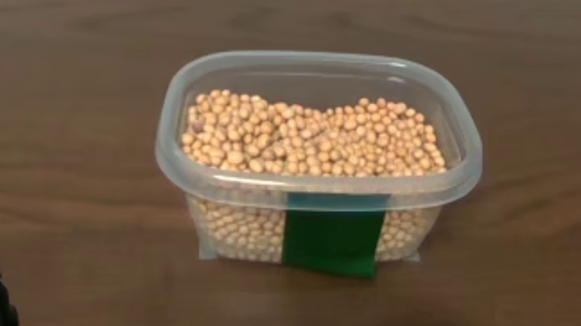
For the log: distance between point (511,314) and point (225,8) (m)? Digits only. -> 0.376
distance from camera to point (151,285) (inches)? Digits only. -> 11.8
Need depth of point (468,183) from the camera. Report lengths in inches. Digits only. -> 10.6
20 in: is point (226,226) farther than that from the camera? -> No
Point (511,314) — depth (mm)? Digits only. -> 300
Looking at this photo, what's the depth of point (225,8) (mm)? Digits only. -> 546
